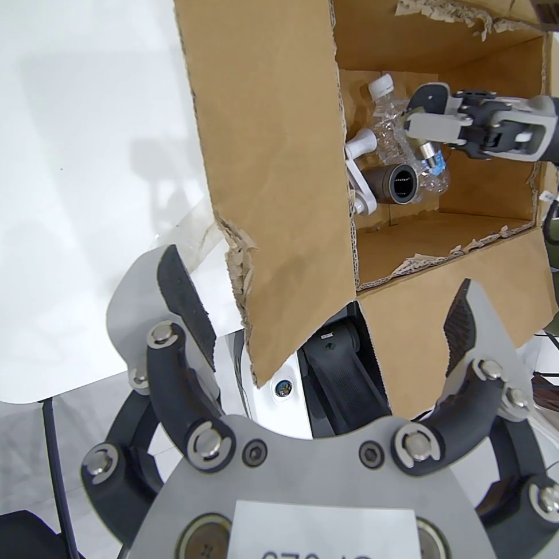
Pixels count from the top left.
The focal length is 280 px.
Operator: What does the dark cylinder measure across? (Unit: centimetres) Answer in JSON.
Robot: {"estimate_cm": 5.7}
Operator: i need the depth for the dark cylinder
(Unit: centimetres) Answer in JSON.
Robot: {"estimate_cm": 33.0}
